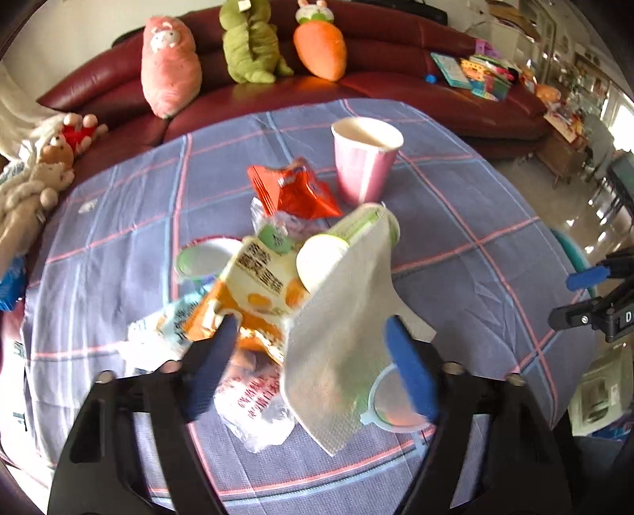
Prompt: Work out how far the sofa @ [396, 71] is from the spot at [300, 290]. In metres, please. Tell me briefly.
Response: The direct distance between the sofa @ [396, 71] and the spot at [300, 290] works out to 1.430 metres.

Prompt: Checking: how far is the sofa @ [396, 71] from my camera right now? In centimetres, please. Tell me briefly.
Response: In camera coordinates, the sofa @ [396, 71] has a depth of 100.0 centimetres.

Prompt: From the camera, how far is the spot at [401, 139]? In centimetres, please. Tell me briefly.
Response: The spot at [401, 139] lies at roughly 21.1 centimetres from the camera.

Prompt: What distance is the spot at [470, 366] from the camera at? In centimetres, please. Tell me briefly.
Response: The camera sees the spot at [470, 366] at a depth of 16.5 centimetres.

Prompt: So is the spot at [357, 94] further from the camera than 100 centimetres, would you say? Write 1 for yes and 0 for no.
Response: 0

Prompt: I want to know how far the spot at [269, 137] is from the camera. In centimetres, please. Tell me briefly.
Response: The distance between the lens and the spot at [269, 137] is 37.2 centimetres.

